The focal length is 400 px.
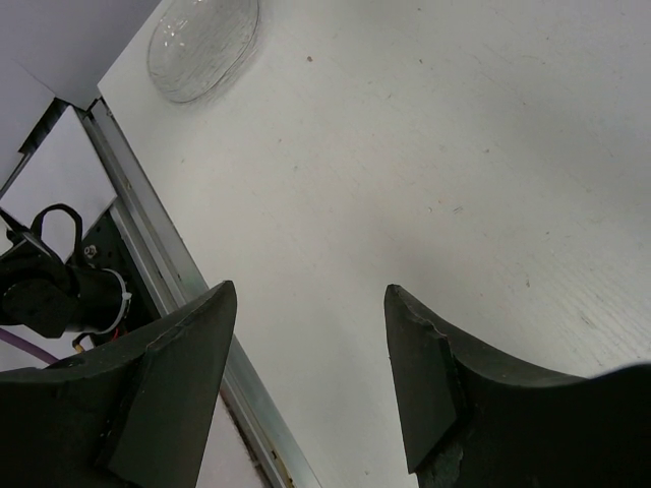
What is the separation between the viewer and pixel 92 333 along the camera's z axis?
0.41 meters

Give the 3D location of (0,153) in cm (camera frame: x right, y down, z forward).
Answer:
(-44.9, -13.4, 54.4)

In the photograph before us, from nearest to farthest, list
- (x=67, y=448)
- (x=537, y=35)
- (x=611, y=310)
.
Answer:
1. (x=67, y=448)
2. (x=611, y=310)
3. (x=537, y=35)

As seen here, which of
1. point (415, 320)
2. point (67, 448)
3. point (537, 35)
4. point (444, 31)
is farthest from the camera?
point (444, 31)

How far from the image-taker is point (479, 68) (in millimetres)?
287

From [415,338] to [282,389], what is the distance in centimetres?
23.2

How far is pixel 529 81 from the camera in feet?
0.88

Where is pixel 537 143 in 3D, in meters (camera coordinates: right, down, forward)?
(0.139, -0.070, 0.259)

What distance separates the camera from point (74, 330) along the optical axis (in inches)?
14.24

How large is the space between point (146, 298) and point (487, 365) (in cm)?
38.0

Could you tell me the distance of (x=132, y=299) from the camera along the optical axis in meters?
0.40

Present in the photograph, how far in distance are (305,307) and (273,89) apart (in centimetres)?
20.6

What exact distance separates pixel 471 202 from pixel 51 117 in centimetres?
57.8

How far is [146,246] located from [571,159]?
0.39 metres

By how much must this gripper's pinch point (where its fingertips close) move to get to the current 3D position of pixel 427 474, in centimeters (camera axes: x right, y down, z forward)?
(3.0, 3.5, -5.8)

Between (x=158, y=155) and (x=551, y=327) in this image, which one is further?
(x=158, y=155)

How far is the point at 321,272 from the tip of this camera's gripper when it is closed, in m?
0.17

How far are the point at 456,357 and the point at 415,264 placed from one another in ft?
0.67

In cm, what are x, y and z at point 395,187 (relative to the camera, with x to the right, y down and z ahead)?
(5.2, -4.7, 30.0)

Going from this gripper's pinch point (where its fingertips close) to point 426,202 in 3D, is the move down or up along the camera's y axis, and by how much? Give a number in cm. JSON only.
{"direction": "up", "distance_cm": 5.1}

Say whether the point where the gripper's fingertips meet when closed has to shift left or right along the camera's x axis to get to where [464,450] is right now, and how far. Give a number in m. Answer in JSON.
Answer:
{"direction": "right", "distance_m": 0.030}

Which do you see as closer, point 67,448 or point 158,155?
point 67,448

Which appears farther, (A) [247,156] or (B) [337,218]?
(A) [247,156]

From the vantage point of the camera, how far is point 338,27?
0.35 m

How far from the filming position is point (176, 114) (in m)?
0.43

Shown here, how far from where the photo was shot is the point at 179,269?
1.300ft

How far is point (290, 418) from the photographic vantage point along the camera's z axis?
302 millimetres
